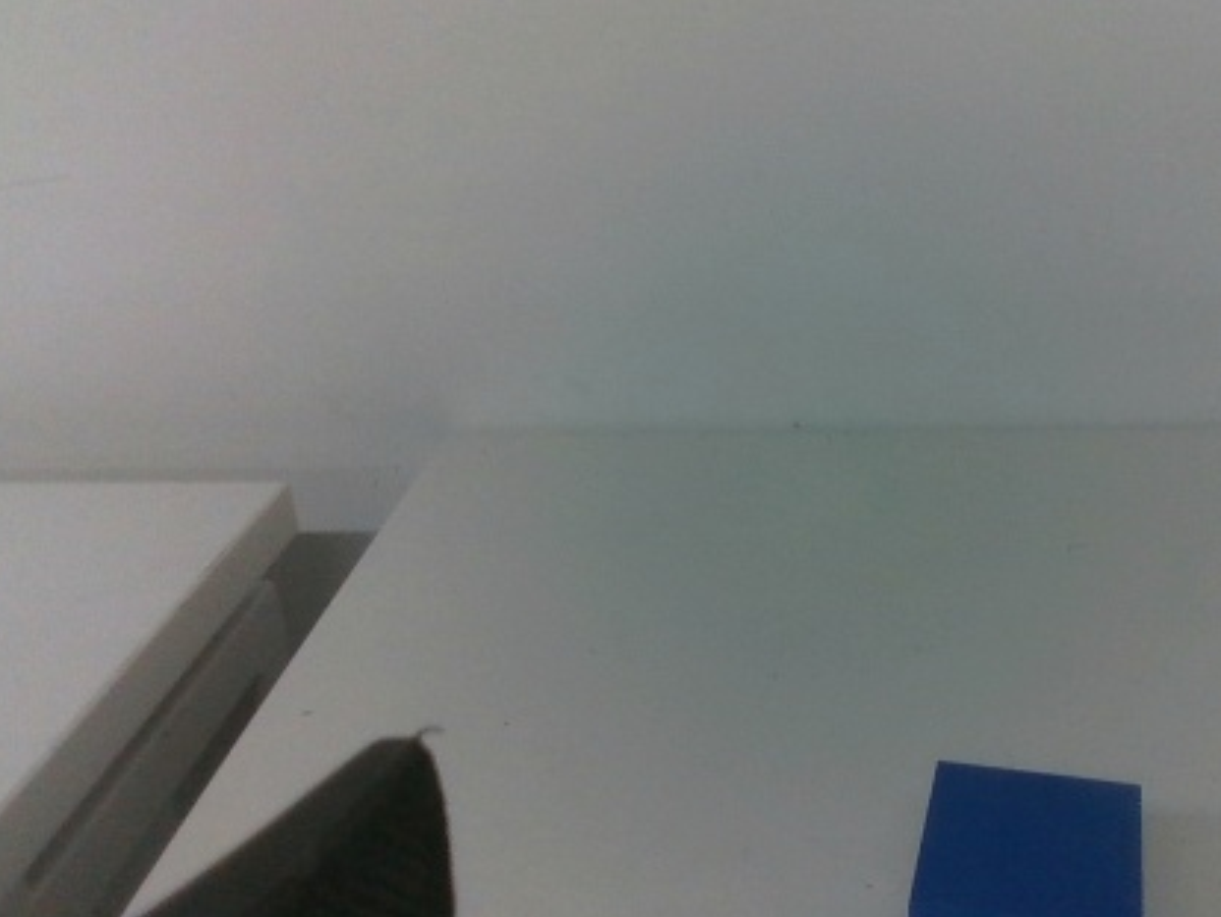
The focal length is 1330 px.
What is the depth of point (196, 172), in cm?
59.6
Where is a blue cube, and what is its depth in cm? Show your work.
Position in the image: (1030, 891)
Endpoints: (915, 886), (1139, 886)
Size in pixels = 1139 - 915 = 224 px
Real size ≈ 4.9 cm
Depth = focal length · real size / size in pixels = 1330 · 4.9 / 224 = 29.1 cm
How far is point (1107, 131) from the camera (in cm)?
57.2
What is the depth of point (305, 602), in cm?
60.8
